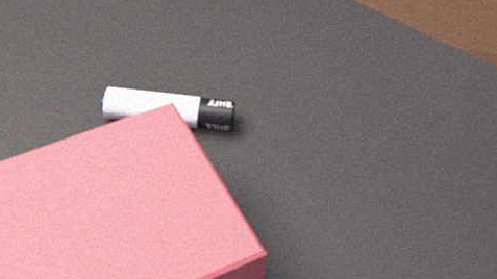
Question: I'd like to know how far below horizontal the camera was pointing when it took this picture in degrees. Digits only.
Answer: 51

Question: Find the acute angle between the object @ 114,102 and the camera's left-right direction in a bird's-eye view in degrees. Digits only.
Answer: 6

